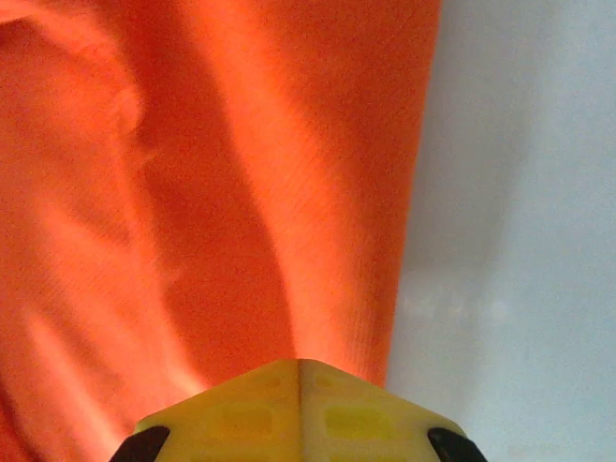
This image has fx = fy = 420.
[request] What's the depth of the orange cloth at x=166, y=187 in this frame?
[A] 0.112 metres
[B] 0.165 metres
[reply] [A]
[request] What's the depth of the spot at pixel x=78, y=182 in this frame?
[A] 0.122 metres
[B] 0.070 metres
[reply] [A]
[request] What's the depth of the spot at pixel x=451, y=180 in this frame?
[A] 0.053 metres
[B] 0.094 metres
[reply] [B]
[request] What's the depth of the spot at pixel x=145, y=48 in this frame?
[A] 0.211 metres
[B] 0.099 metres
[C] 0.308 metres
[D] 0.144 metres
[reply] [B]
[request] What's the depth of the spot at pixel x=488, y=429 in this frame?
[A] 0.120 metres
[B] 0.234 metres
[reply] [A]
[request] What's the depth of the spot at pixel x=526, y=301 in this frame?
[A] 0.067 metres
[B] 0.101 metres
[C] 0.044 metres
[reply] [B]
